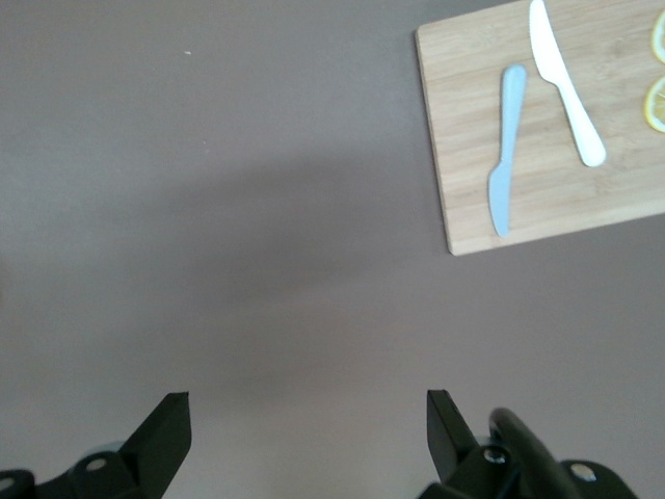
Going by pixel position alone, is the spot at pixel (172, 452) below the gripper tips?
Yes.
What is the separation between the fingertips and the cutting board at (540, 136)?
The cutting board at (540, 136) sits 0.378 metres from the gripper's fingertips.
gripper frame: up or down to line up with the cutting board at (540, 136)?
In the gripper frame, pointing straight at the cutting board at (540, 136) requires the gripper to move up.
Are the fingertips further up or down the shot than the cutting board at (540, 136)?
The fingertips are further down in the shot.
